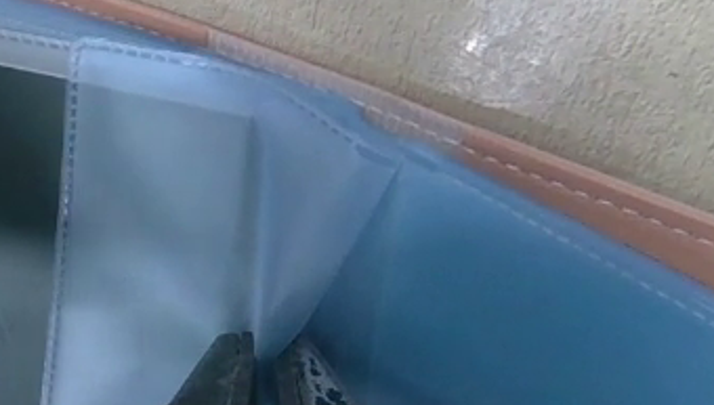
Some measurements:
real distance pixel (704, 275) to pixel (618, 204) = 1.3cm
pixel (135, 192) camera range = 13.7cm
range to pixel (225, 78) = 12.9cm
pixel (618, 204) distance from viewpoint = 11.7cm
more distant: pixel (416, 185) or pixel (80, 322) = pixel (80, 322)
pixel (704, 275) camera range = 11.5cm
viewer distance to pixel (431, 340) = 12.8cm
